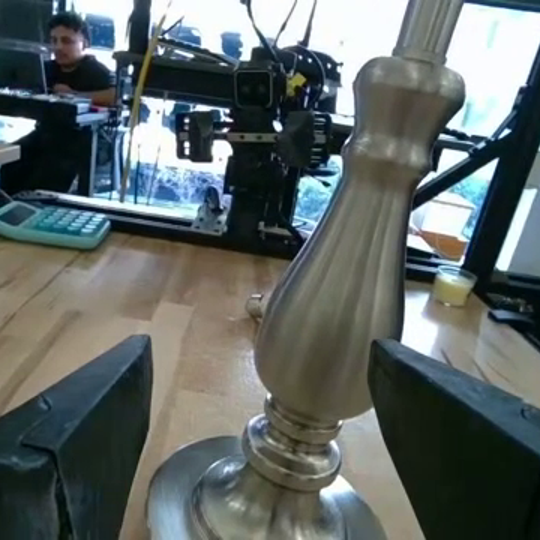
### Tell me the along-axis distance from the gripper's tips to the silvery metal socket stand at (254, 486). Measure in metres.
0.088 metres.

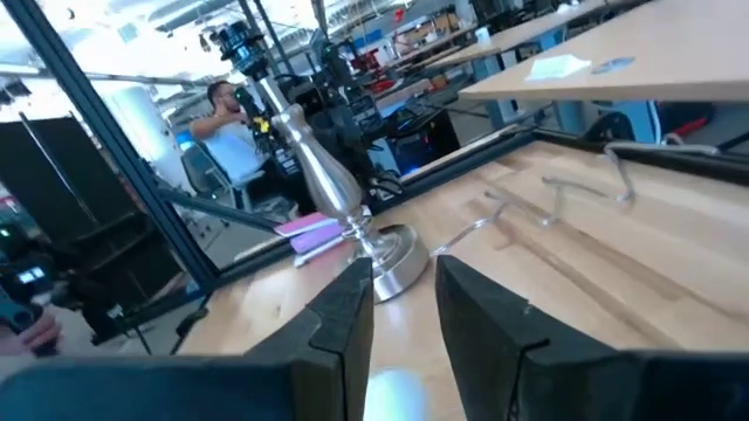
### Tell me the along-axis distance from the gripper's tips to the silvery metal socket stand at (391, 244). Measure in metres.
0.343 metres.

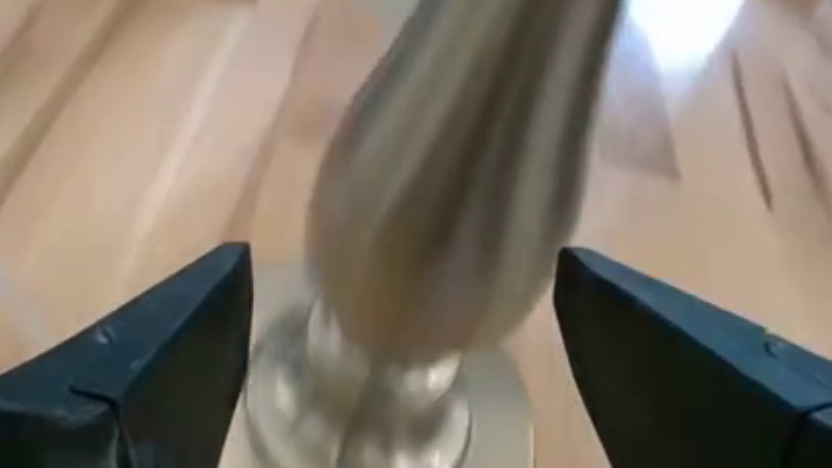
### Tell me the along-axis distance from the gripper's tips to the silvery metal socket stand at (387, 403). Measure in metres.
0.062 metres.

